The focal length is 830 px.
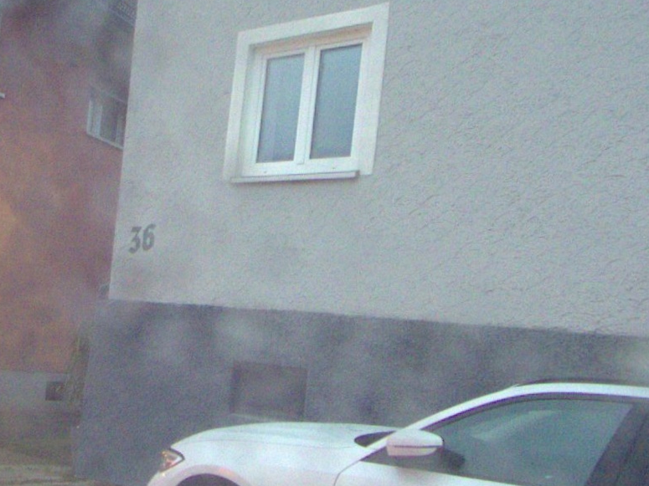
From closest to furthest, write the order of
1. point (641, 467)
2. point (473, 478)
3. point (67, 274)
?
1. point (641, 467)
2. point (473, 478)
3. point (67, 274)

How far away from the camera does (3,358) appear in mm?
13146

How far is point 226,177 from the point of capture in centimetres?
730

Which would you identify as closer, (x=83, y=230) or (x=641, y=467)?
(x=641, y=467)

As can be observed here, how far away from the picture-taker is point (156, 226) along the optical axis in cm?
754

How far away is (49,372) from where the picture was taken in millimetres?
14201

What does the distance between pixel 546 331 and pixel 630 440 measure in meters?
2.29

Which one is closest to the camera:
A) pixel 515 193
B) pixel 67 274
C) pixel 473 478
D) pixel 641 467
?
pixel 641 467

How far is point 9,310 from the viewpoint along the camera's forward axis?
13224mm

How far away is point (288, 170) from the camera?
7.13 m

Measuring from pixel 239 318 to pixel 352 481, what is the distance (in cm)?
315

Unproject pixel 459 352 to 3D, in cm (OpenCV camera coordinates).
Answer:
(90, 74, 601)

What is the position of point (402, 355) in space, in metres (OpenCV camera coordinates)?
(0.54, 0.79, 6.23)

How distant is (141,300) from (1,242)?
6.63m

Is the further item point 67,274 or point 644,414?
point 67,274

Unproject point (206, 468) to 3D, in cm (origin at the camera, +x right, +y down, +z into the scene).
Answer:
(-62, 116, 430)

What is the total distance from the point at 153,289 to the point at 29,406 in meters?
7.49

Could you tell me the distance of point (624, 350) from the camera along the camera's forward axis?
5.57m

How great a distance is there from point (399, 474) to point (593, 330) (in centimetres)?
234

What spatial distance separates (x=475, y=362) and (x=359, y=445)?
203 cm

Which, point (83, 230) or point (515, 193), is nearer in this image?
point (515, 193)

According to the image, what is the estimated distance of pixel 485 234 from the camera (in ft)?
20.2

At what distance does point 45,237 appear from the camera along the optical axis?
46.1 feet
